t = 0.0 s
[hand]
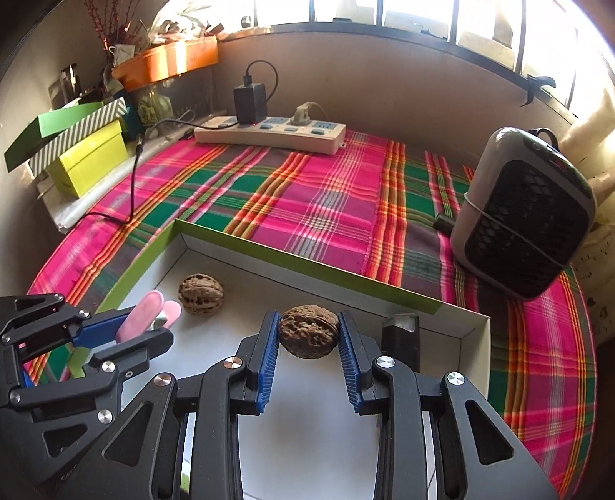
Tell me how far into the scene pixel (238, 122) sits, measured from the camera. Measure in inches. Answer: From the look of it, pixel (238, 122) is 13.0 inches from the camera.
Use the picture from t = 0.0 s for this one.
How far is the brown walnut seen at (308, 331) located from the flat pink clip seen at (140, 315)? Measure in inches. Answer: The vector from the brown walnut seen at (308, 331) to the flat pink clip seen at (140, 315) has a length of 3.8 inches.
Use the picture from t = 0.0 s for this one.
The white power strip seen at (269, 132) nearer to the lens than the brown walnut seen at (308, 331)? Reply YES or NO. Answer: NO
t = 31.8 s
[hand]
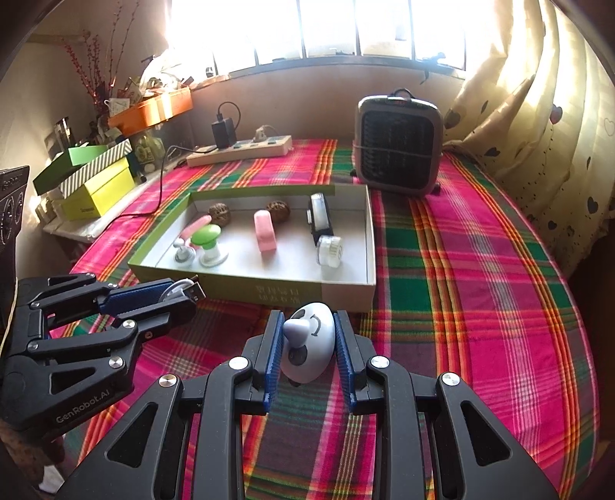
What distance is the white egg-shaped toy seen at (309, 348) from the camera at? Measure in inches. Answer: From where the picture was taken, the white egg-shaped toy seen at (309, 348) is about 4.1 inches away.
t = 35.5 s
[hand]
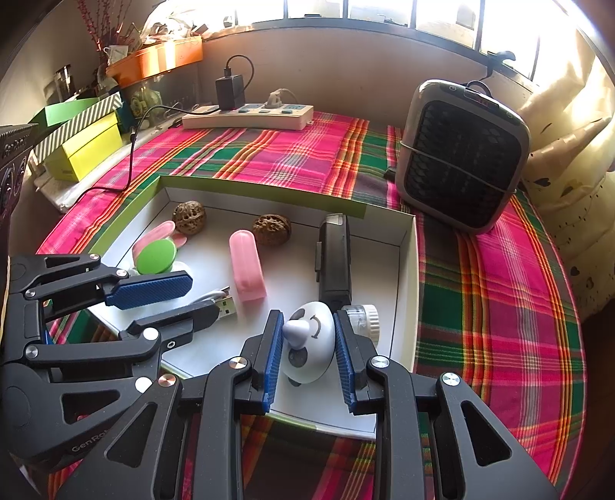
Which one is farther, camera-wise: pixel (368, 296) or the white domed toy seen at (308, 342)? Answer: In this photo, of pixel (368, 296) and the white domed toy seen at (308, 342), the more distant one is pixel (368, 296).
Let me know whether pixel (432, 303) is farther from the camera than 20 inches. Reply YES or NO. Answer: NO
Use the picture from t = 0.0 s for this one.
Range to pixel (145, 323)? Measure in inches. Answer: Seen from the camera, pixel (145, 323) lies at a depth of 4.2 inches.
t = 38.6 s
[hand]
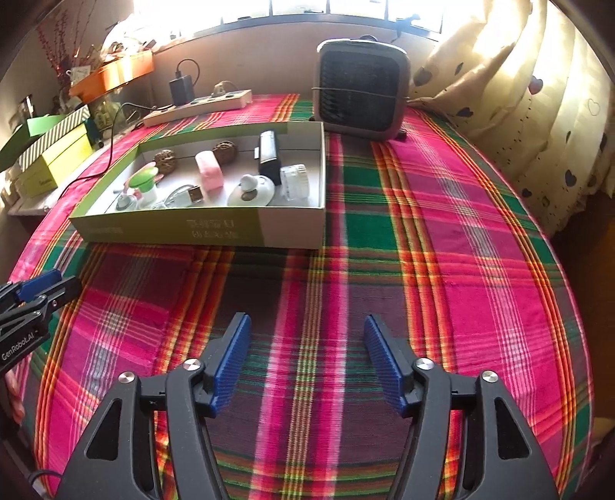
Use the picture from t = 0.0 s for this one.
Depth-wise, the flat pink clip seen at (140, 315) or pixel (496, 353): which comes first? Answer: Depth-wise, of the flat pink clip seen at (140, 315) and pixel (496, 353), the nearer is the flat pink clip seen at (140, 315).
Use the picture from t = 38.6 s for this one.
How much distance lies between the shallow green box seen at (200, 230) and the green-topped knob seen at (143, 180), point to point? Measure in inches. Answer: The Euclidean distance from the shallow green box seen at (200, 230) to the green-topped knob seen at (143, 180) measures 3.7 inches.
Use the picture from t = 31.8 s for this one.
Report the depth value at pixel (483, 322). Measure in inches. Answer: Looking through the camera, pixel (483, 322) is about 6.1 inches away.
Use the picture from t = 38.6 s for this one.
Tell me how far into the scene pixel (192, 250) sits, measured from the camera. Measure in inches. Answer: The camera sees pixel (192, 250) at a depth of 6.2 inches.
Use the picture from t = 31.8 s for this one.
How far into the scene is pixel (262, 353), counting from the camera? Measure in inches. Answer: From the look of it, pixel (262, 353) is 3.3 inches from the camera.
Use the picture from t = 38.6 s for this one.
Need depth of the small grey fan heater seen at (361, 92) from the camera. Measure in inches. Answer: Relative to the camera, the small grey fan heater seen at (361, 92) sits at a depth of 8.6 inches.
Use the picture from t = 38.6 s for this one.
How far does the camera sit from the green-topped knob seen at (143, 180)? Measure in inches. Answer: The camera is separated from the green-topped knob seen at (143, 180) by 6.6 inches.
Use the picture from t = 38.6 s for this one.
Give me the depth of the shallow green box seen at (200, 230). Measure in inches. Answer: Measured from the camera, the shallow green box seen at (200, 230) is 5.7 inches away.
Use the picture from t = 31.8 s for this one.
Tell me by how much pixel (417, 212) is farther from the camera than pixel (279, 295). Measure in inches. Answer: The additional distance from the camera to pixel (417, 212), beyond pixel (279, 295), is 3.7 inches.
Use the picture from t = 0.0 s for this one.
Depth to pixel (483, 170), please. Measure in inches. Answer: The camera is separated from pixel (483, 170) by 5.1 inches.
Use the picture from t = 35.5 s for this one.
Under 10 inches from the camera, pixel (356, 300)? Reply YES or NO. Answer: YES
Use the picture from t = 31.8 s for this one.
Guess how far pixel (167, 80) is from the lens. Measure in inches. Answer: The camera is separated from pixel (167, 80) by 16.3 inches.
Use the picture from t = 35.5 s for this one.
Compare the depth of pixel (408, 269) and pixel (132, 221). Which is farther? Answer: In terms of distance to the camera, between pixel (408, 269) and pixel (132, 221) the larger belongs to pixel (132, 221).
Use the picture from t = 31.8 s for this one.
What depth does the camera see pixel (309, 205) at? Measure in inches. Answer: Measured from the camera, pixel (309, 205) is 10.0 inches away.
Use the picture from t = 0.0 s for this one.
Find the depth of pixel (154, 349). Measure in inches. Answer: The range from the camera to pixel (154, 349) is 4.2 inches.
